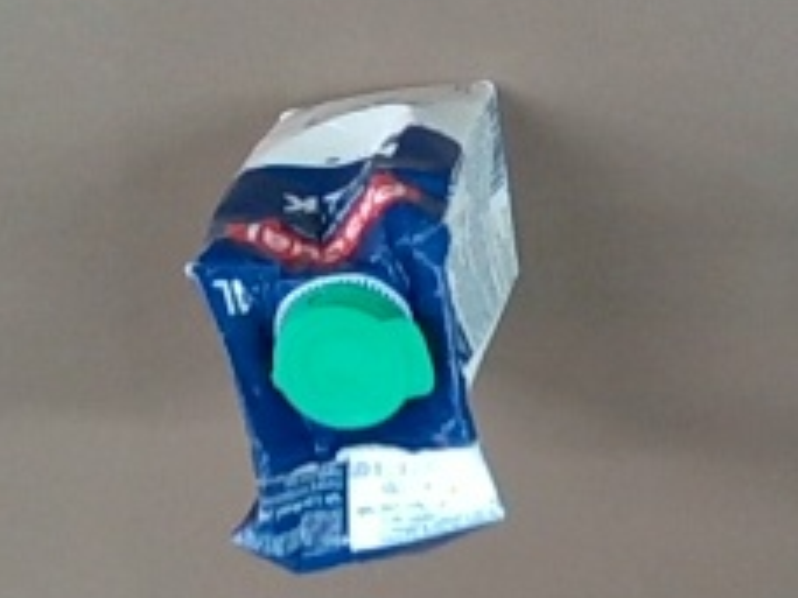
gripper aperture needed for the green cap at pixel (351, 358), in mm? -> 35 millimetres
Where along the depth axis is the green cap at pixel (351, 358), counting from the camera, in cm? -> 29.1 centimetres
